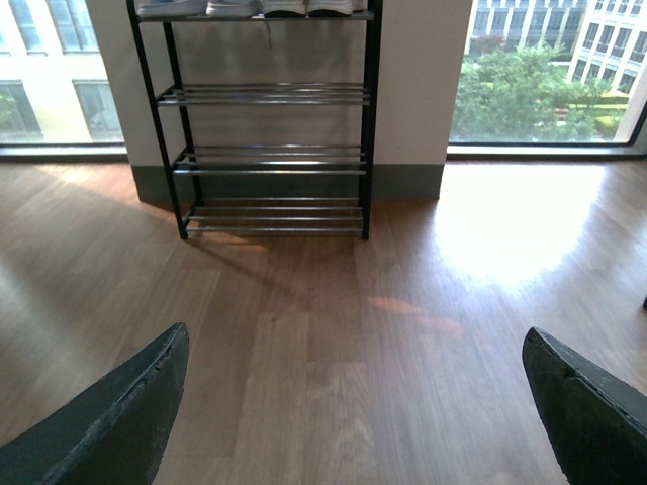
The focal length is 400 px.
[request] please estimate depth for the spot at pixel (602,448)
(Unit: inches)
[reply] Estimated at 2.9 inches.
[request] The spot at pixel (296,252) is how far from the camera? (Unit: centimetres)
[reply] I'd estimate 103.8 centimetres.
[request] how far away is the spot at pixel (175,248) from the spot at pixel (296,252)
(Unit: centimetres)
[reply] Around 32.0 centimetres, point to point.
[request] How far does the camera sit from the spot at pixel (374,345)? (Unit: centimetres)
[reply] Depth: 76.0 centimetres.
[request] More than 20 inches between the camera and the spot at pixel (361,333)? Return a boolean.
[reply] True
